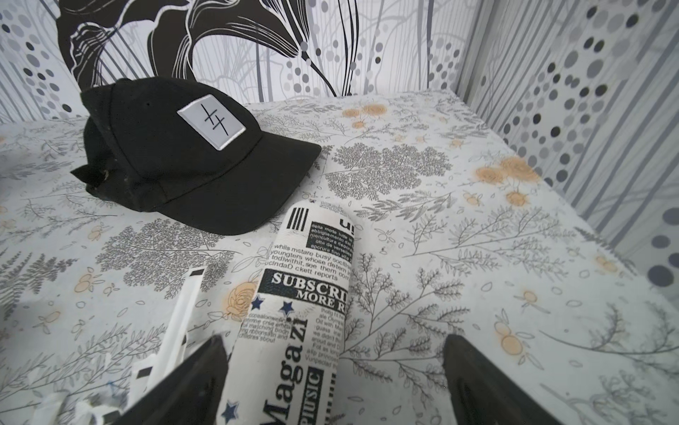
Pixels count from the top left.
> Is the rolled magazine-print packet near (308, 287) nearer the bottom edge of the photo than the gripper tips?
No.
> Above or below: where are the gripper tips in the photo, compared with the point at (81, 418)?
The gripper tips appear above the point at (81, 418) in the photo.
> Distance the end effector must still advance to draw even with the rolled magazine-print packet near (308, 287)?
Close to 0.052 m.
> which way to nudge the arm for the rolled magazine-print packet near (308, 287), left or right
Should be left.
